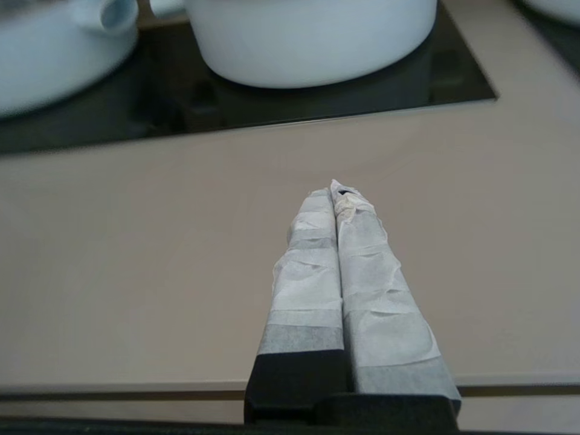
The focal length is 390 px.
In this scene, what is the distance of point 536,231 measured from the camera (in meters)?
0.278

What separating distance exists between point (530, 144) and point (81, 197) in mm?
440

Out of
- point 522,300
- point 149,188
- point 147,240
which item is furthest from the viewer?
point 149,188

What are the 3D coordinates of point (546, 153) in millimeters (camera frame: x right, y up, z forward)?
(220, 55, 325)

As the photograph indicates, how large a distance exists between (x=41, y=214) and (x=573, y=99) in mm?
541

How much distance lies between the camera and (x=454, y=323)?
0.248 metres

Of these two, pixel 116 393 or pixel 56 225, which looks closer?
pixel 116 393

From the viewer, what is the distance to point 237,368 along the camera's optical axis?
26.0 centimetres

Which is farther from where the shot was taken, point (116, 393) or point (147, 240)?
point (147, 240)

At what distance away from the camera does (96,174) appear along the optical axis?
1.425ft

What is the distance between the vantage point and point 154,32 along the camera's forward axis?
0.669 meters

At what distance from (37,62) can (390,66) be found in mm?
451

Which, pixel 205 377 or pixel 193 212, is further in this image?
pixel 193 212

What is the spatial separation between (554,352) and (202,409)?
0.727ft

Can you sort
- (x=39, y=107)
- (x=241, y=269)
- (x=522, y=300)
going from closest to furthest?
(x=522, y=300) < (x=241, y=269) < (x=39, y=107)

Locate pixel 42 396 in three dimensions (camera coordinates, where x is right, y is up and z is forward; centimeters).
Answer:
(-17.7, -12.8, 28.1)

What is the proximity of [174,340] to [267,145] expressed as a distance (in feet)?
0.703

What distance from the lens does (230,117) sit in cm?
45.4

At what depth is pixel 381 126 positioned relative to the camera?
39.0 cm

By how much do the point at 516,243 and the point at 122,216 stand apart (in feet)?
1.127

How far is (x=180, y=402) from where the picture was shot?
25.9cm

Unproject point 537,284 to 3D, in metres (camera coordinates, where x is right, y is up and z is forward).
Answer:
(0.166, -0.045, 0.253)

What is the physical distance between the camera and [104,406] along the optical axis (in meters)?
0.268
